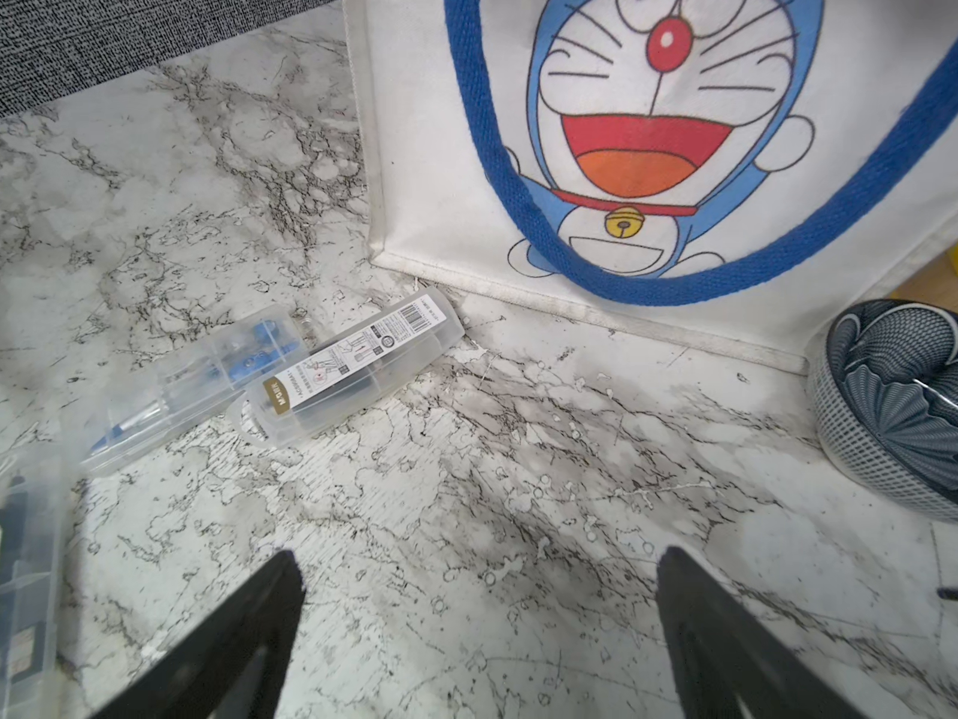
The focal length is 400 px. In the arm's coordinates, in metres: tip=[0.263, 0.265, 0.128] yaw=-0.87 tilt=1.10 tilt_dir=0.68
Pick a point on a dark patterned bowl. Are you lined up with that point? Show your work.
Dark patterned bowl: at (944, 416)
Where the gripper would land if lowered straight down: (472, 624)
Gap right in the image ≈ 0.265 m
Gap up in the image ≈ 0.092 m
Image right, in the arm's axes = (cos(yaw), sin(yaw)) = (cos(-0.87), sin(-0.87)) = (0.645, -0.764)
Image up, in the arm's axes = (-sin(yaw), cos(yaw)) = (0.764, 0.645)
Move = gap right × image right + gap up × image up = 0.265 × (0.645, -0.764) + 0.092 × (0.764, 0.645) = (0.241, -0.143) m
Target = tip + move = (0.263, 0.265) + (0.241, -0.143) = (0.504, 0.122) m
Distance to move = √(0.241² + (-0.143)²) = 0.280 m
Lined up (within 0.02 m)? 0.280 ≥ 0.02, so no
